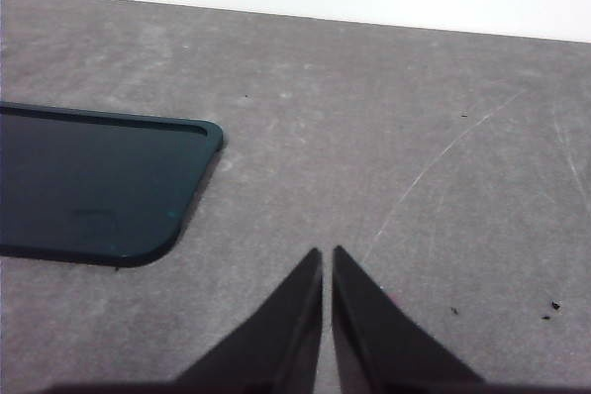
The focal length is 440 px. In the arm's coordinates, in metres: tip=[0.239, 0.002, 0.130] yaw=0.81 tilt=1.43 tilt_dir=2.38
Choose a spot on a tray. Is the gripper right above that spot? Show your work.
Tray: at (100, 191)
Spot straight below the gripper: below the picture
Gap right in the picture ≈ -0.152 m
Gap up in the picture ≈ 0.164 m
Picture right, in the arm's axes = (cos(yaw), sin(yaw)) = (cos(0.81), sin(0.81)) = (0.689, 0.724)
Picture up, in the arm's axes = (-sin(yaw), cos(yaw)) = (-0.724, 0.689)
Move = gap right × picture right + gap up × picture up = -0.152 × (0.689, 0.724) + 0.164 × (-0.724, 0.689) = (-0.223, 0.003) m
Target = tip + move = (0.239, 0.002) + (-0.223, 0.003) = (0.016, 0.005) m
Length of the move = √((-0.223)² + 0.003²) = 0.223 m
Lined up (within 0.02 m)? 0.223 ≥ 0.02, so no
